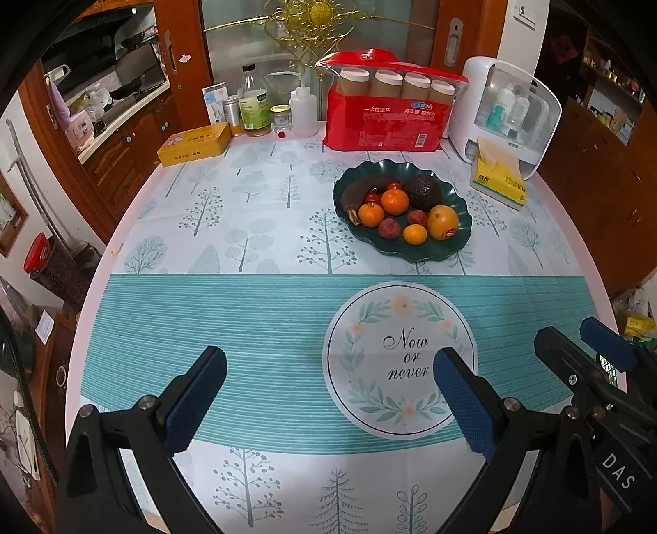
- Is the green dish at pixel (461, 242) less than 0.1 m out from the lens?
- no
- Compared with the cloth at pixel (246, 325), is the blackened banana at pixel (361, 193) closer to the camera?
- no
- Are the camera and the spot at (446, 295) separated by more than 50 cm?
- no
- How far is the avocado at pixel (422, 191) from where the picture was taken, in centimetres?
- 36.5 cm
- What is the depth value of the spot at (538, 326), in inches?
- 11.7 in
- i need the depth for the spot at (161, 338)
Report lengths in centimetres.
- 28.6 cm
